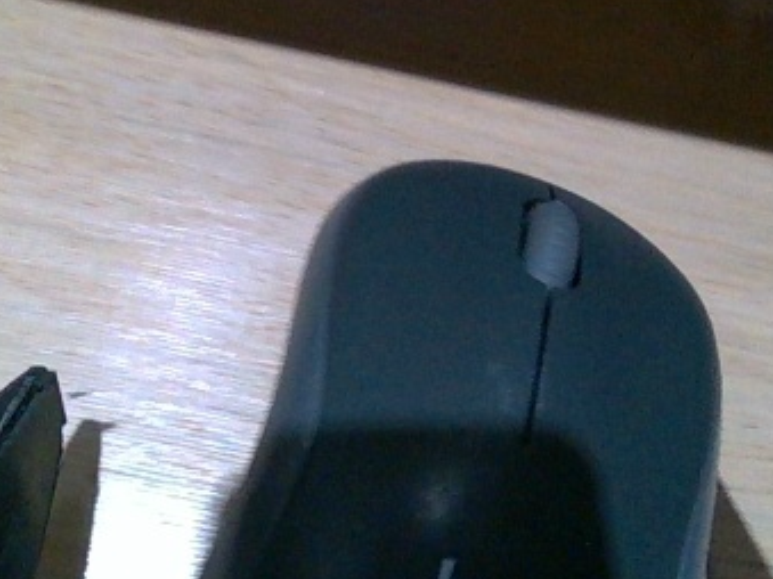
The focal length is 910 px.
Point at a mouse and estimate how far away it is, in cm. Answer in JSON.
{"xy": [486, 443], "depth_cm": 9.4}
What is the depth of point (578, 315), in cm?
10.5
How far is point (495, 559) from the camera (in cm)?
8.8
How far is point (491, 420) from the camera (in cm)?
9.5
